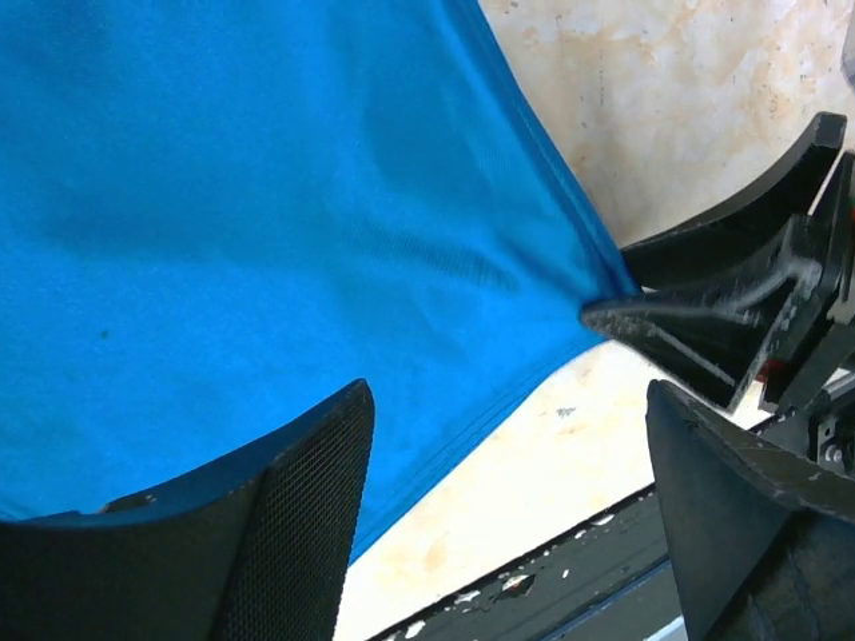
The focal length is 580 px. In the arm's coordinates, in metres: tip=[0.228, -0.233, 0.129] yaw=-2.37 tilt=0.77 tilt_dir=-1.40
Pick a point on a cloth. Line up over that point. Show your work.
Cloth: pixel (262, 210)
Going straight down, the gripper lands at: (380, 303)
Offset right in the image ≈ -0.044 m
Offset up in the image ≈ 0.041 m
Image right, in the arm's axes = (cos(yaw), sin(yaw)) = (cos(-2.37), sin(-2.37)) = (-0.717, -0.697)
Image up, in the arm's axes = (-sin(yaw), cos(yaw)) = (0.697, -0.717)
Move = offset right * image right + offset up * image up = -0.044 * (-0.717, -0.697) + 0.041 * (0.697, -0.717) = (0.060, 0.001) m
Goal = tip + move = (0.228, -0.233) + (0.060, 0.001) = (0.288, -0.232) m
Length of the move = sqrt(0.060^2 + 0.001^2) = 0.060 m
Already lined up (within 0.02 m)? 0.060 >= 0.02, so no
